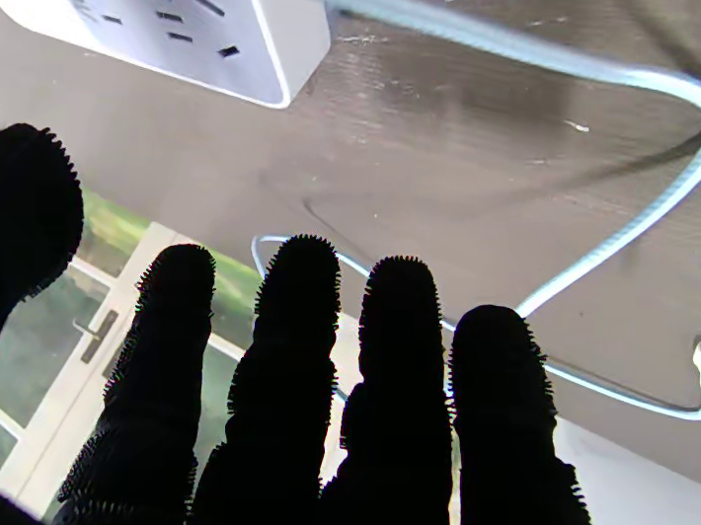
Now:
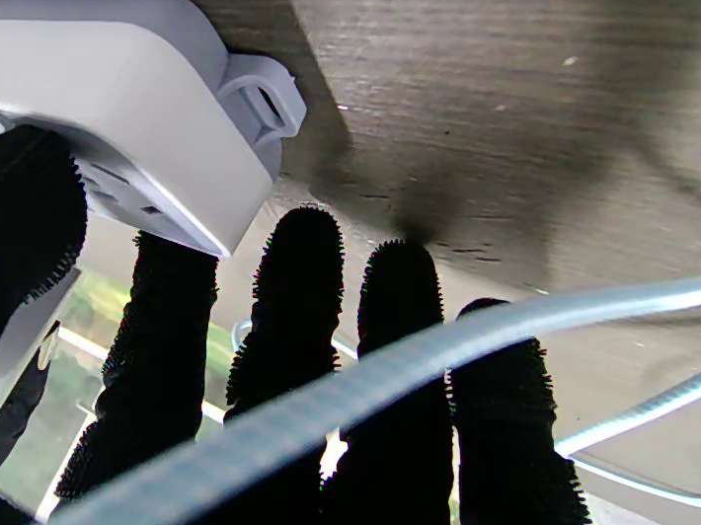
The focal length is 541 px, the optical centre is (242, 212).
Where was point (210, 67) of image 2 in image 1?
moved
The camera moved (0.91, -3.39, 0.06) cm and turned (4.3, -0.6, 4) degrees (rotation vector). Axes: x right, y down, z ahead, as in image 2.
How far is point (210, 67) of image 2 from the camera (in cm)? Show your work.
Match in image 1: it moved, so can't triangulate
Depth by eye ≈ 8.9 cm
